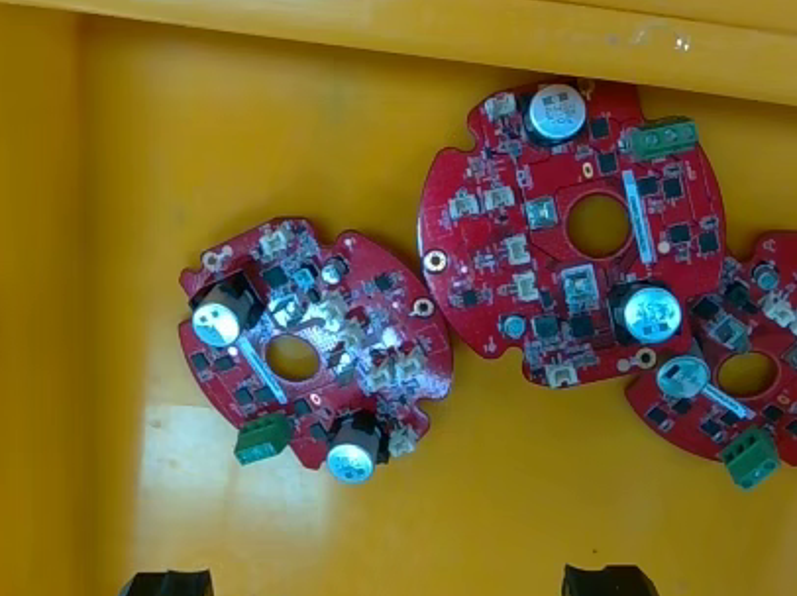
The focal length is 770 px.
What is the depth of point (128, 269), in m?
0.258
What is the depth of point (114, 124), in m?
0.241
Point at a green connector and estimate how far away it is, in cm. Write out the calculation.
Location: (750, 455)
Edges: (729, 474), (773, 441)
Size in the image = √((773 − 729)² + (474 − 441)²) = 55 px
Physical size ≈ 1.9 cm
Distance = focal length × physical size / size in the image = 770 × 1.9 / 55 = 26.6 cm
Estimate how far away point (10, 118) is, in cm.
20.4
